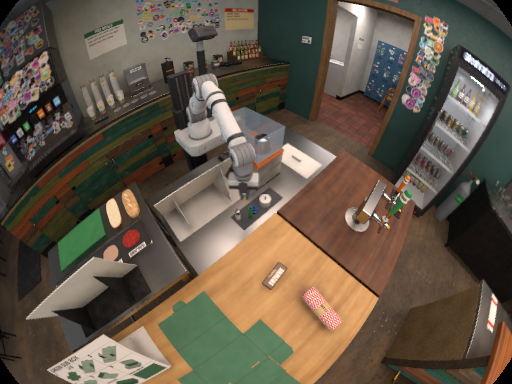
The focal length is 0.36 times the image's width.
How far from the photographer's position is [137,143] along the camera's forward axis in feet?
5.405

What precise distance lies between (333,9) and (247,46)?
1632 mm

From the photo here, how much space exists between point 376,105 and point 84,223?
5.785 meters

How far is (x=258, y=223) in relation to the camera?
34.79 inches

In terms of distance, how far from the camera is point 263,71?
2.265 meters

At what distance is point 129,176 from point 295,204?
6.280ft

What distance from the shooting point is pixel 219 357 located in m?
0.444

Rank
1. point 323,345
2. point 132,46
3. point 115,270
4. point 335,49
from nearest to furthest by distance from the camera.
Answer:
1. point 115,270
2. point 323,345
3. point 132,46
4. point 335,49

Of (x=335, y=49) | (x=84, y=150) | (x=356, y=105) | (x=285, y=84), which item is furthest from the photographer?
(x=335, y=49)

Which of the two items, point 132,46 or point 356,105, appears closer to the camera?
point 132,46

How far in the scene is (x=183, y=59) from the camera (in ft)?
6.586

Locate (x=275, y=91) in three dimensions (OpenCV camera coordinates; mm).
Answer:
(319, -1645, 2693)

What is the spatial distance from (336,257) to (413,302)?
150.8 cm

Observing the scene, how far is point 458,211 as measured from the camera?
55.41 inches

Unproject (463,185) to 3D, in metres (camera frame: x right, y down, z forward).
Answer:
(2.569, -0.080, 1.217)

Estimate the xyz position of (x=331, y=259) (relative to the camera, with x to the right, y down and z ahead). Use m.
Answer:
(0.314, 0.281, 0.687)

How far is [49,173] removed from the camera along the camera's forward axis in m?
0.961

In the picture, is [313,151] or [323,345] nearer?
[323,345]

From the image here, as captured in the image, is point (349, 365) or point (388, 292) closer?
point (349, 365)

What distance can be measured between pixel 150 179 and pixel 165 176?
0.690 ft

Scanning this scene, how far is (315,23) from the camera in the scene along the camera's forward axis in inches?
67.17

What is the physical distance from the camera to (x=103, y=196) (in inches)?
63.80

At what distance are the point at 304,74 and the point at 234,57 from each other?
1136 mm
